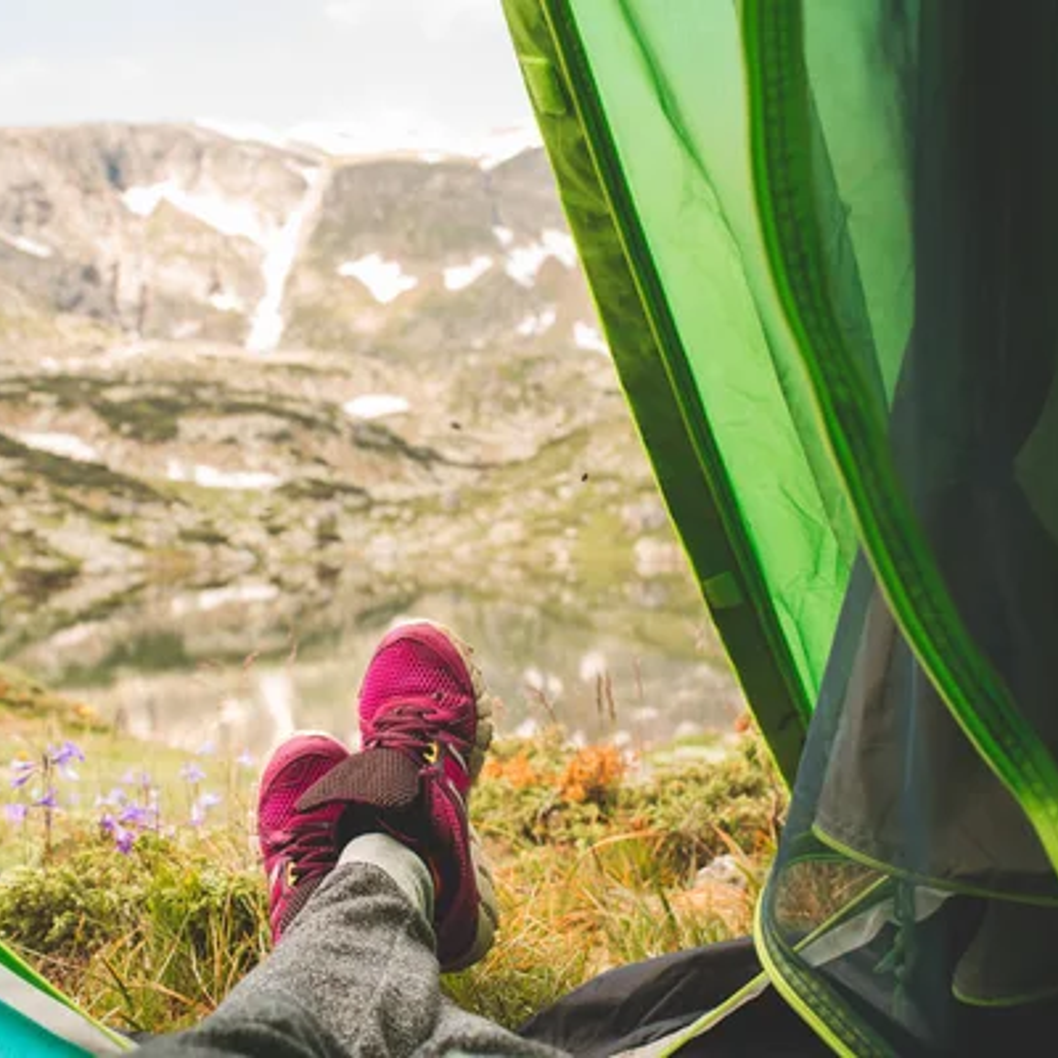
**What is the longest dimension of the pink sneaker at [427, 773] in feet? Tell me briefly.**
At full length, the pink sneaker at [427, 773] measures close to 0.8 feet.

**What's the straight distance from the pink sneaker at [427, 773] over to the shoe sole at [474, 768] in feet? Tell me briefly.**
The distance from the pink sneaker at [427, 773] to the shoe sole at [474, 768] is 0.2 feet.

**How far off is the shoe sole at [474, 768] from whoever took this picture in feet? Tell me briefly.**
The camera is separated from the shoe sole at [474, 768] by 4.1 feet.

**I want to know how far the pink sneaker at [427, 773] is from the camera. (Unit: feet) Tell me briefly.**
The camera sees the pink sneaker at [427, 773] at a depth of 3.9 feet.

